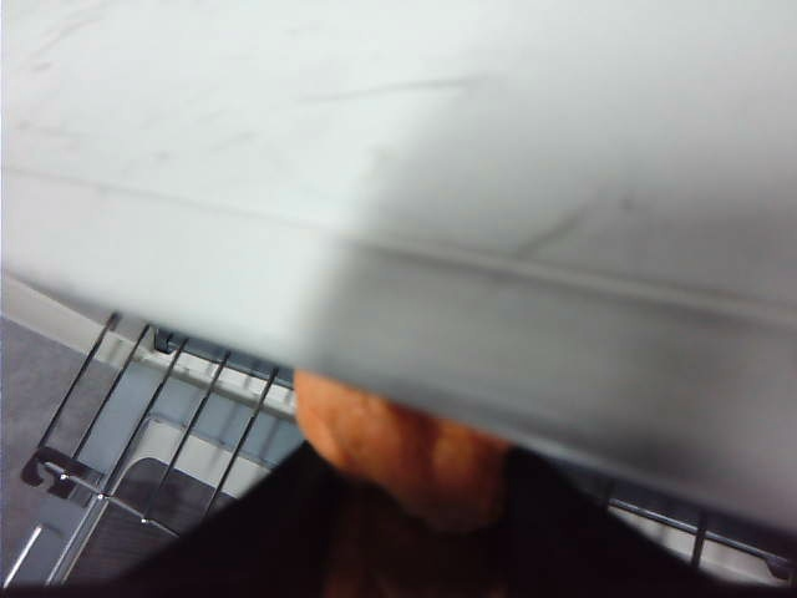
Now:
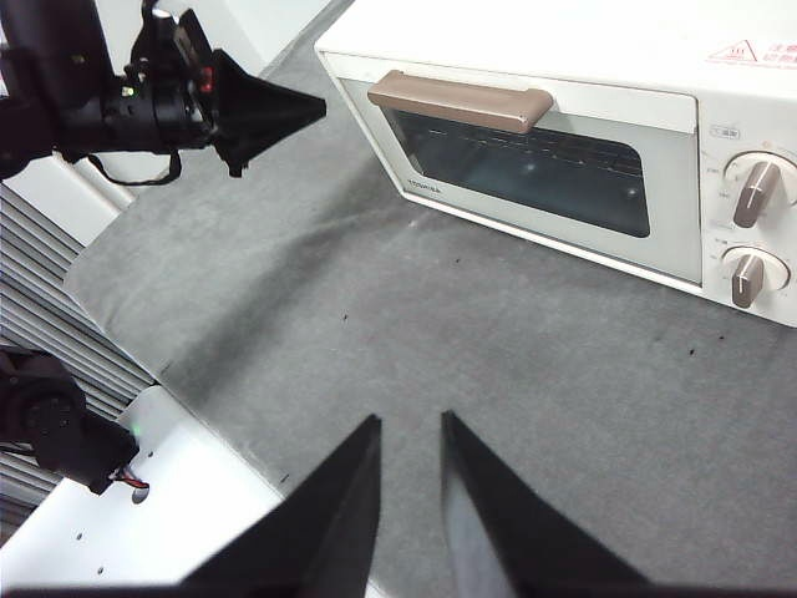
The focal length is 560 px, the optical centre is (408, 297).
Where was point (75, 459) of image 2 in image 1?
out of view
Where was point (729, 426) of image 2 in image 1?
out of view
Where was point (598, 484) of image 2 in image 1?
out of view
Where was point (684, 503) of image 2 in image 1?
out of view
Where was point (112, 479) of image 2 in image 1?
out of view
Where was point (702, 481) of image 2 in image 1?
out of view
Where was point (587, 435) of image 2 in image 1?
out of view
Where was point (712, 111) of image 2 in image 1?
out of view
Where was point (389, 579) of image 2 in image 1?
out of view
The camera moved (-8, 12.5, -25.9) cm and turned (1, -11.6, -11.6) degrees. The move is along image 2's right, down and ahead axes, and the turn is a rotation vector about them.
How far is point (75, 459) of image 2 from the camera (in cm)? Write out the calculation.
Same point in image 1: out of view, so can't triangulate
Estimated depth ~ 49.5 cm
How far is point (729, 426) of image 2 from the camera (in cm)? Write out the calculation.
Same point in image 1: out of view, so can't triangulate
Estimated depth ~ 36.2 cm
